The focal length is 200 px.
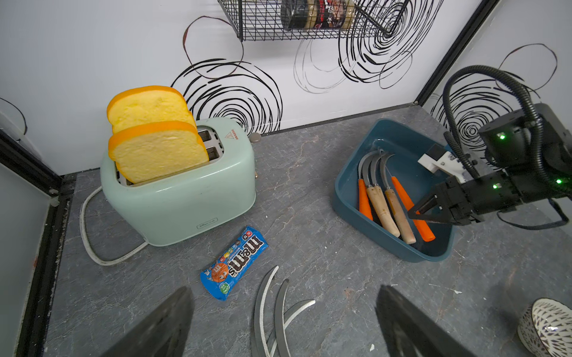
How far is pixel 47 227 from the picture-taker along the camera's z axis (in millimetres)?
428

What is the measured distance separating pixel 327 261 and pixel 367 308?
0.333 feet

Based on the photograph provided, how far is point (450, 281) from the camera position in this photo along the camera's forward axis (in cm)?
41.7

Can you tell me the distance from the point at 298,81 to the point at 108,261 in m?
0.57

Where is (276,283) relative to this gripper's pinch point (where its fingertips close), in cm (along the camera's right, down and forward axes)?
(-1.5, 13.3, 28.1)

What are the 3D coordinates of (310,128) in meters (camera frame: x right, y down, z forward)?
(0.085, -0.153, 0.636)

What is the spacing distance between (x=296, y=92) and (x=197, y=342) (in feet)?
1.89

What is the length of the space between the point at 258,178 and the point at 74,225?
0.38 meters

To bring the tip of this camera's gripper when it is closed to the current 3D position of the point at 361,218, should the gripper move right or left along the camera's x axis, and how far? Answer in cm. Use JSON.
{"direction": "right", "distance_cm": 15.4}

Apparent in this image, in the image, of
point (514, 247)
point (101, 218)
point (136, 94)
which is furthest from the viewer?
point (514, 247)

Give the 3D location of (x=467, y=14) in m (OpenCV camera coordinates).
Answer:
(0.555, -0.469, 0.604)

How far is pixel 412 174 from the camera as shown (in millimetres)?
568

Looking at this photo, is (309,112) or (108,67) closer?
(108,67)

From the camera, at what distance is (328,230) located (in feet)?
1.47

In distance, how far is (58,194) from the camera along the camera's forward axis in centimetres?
45.7

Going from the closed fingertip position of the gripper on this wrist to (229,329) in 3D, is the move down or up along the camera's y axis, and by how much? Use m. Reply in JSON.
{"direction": "down", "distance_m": 0.181}

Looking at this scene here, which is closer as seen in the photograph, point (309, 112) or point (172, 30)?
point (172, 30)

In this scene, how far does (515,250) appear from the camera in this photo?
47.6 centimetres

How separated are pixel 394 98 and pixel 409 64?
0.12 m

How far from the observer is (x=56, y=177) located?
0.46m

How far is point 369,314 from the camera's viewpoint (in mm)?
366

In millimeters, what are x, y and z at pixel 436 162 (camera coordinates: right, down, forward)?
(300, -33, 394)

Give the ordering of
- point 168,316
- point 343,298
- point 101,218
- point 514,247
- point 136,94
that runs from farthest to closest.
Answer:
point 514,247 → point 101,218 → point 343,298 → point 136,94 → point 168,316

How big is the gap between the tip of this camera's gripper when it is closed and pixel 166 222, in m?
0.30

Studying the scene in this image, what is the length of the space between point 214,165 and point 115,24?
0.29m

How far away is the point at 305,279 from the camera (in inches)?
15.23

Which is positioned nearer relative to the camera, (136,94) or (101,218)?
(136,94)
